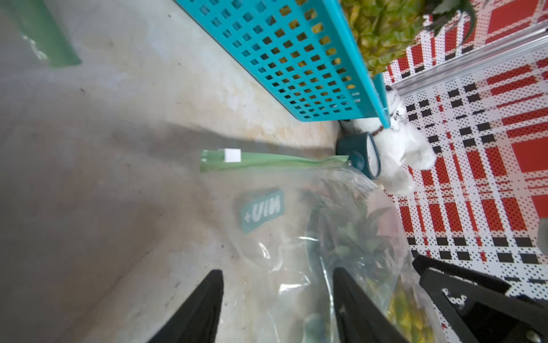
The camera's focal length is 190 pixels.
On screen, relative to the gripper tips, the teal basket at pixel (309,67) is higher.
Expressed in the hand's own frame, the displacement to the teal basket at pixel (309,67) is 1.1 inches right, 3.4 inches up and 5.1 inches forward.
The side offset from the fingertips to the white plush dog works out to 10.1 inches right.
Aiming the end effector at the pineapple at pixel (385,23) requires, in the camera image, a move up.
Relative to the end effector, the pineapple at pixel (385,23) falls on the right.
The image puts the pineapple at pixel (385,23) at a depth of 6.3 inches.
